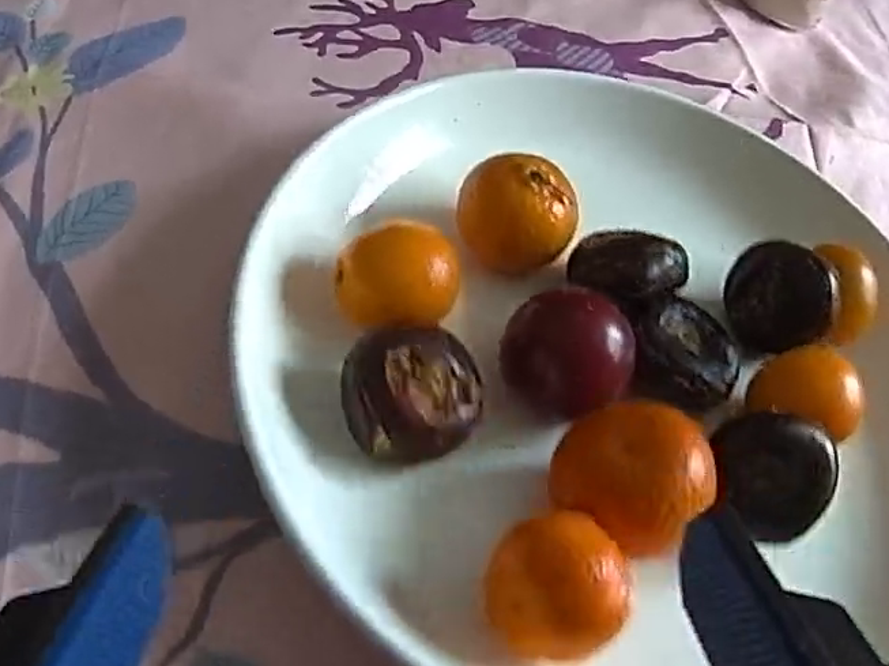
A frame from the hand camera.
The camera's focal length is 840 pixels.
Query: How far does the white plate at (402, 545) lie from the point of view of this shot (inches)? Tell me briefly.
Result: Around 8.5in.
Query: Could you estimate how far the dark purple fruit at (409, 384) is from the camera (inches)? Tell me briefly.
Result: It's about 8.9in away.
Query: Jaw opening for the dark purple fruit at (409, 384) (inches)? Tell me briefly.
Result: It measures about 1.5in.
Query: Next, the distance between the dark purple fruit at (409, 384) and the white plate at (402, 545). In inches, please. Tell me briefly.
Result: Somewhere around 1.7in.
